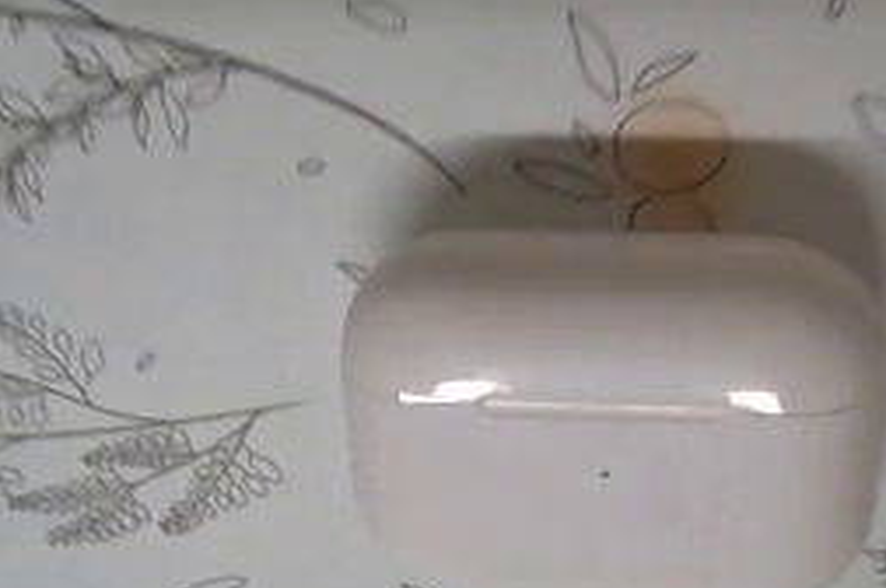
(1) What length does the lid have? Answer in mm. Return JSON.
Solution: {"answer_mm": 56}
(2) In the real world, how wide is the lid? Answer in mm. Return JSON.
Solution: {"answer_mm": 18}
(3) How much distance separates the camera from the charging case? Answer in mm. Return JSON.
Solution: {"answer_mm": 143}
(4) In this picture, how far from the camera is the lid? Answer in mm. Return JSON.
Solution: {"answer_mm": 142}
